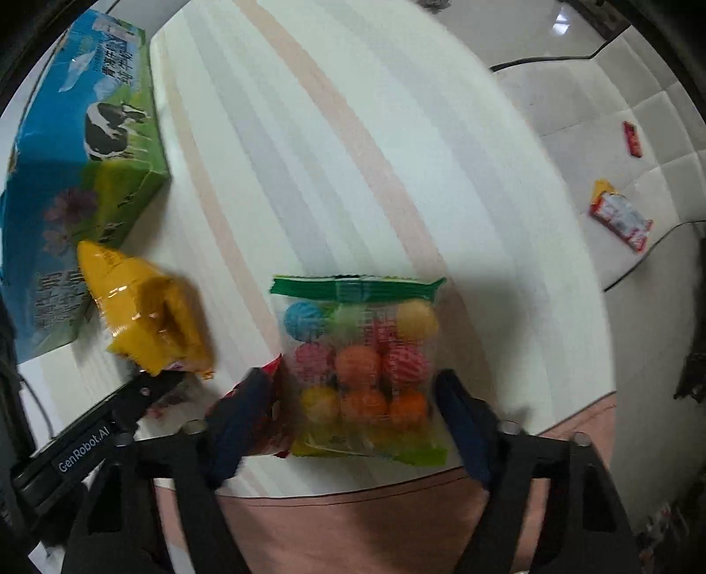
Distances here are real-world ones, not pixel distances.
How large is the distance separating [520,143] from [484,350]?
0.314 ft

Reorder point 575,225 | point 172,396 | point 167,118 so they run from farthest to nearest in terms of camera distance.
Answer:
point 172,396
point 167,118
point 575,225

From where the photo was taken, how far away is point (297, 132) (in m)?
0.111

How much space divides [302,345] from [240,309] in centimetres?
4.9

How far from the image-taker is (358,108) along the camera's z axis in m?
0.103

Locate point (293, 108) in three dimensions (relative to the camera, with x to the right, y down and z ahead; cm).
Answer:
(-2.8, -9.4, 10.9)

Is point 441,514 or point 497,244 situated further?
point 441,514

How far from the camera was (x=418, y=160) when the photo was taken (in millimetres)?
102

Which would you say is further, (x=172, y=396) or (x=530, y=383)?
(x=172, y=396)

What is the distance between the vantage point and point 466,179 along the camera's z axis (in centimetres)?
9.9

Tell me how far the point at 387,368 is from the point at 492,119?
0.383 feet

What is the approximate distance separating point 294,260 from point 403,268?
4.9 cm

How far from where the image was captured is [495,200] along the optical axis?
9.8 centimetres

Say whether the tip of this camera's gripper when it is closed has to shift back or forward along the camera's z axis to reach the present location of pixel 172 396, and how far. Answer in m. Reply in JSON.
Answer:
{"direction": "forward", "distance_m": 0.034}

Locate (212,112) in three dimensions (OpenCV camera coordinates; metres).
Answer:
(-0.082, -0.111, 0.118)

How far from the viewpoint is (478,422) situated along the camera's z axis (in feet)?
0.240

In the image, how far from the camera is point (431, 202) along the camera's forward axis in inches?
4.12

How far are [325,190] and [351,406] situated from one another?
0.091m

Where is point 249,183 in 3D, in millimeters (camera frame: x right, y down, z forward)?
(-50, -58, 121)

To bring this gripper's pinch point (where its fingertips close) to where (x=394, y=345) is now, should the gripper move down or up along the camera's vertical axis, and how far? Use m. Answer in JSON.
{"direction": "up", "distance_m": 0.020}

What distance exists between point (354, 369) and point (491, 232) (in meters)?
0.079

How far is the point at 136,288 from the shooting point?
98 mm

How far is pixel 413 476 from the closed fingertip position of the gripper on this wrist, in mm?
74

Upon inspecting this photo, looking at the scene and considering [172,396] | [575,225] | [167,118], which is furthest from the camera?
[172,396]

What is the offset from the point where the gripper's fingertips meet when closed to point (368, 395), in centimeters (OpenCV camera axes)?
(0.6, 0.0, -3.0)

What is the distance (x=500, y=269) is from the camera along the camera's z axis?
4.04 inches

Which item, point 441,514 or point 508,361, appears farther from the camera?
point 441,514
